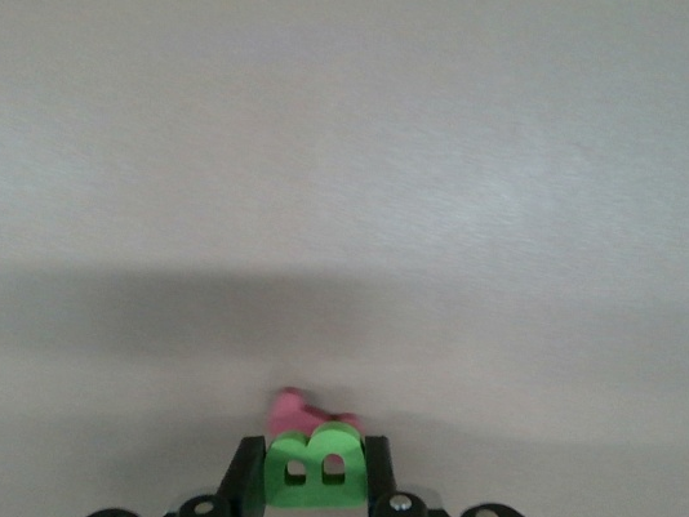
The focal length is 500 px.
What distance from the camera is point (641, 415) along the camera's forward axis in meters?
0.18

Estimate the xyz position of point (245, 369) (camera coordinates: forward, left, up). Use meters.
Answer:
(0.180, 0.036, -0.040)

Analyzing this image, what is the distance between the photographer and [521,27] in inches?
7.00

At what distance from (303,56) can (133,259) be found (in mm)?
94

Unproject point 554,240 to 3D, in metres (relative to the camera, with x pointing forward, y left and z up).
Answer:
(0.179, -0.075, 0.006)

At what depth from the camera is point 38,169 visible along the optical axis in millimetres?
179

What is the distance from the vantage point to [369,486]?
125mm

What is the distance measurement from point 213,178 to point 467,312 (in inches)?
4.05

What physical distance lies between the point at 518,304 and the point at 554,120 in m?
0.07

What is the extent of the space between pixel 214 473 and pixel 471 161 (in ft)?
0.48

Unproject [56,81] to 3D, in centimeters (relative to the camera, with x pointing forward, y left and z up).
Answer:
(17.9, 10.2, 6.2)

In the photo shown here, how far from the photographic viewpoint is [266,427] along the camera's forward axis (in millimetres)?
180

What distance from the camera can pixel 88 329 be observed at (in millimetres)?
180

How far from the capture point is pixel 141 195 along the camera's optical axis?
7.05 inches

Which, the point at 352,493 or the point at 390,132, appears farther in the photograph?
the point at 390,132

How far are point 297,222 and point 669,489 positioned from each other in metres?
0.17

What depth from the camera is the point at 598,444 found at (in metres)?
0.18

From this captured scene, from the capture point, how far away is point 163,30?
178mm

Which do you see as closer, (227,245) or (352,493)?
(352,493)

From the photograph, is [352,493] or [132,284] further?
[132,284]

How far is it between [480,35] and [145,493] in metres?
0.21
